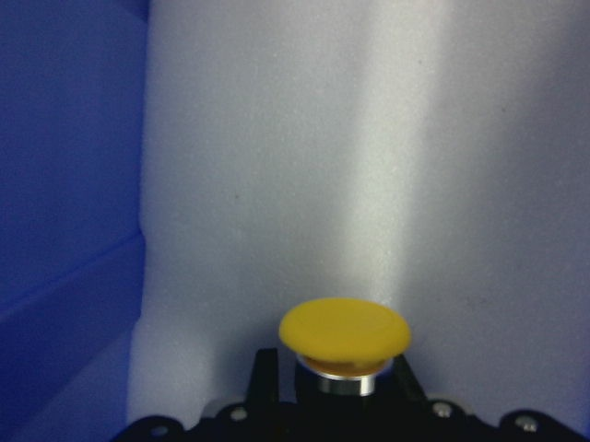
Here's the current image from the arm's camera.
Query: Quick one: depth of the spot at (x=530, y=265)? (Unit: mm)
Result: About 172 millimetres.
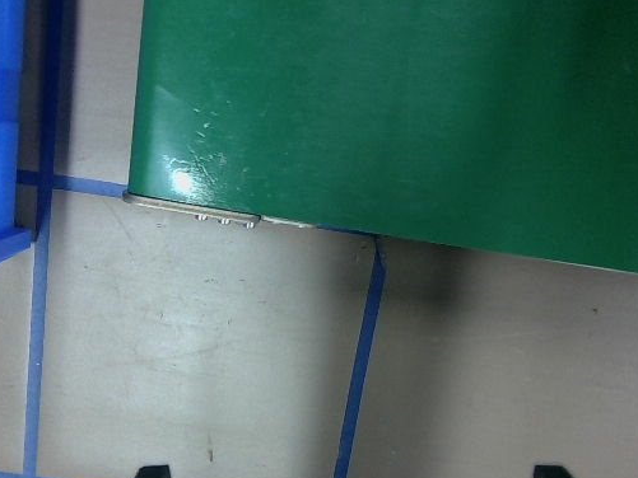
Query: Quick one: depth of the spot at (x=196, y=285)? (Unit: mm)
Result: About 425 millimetres.
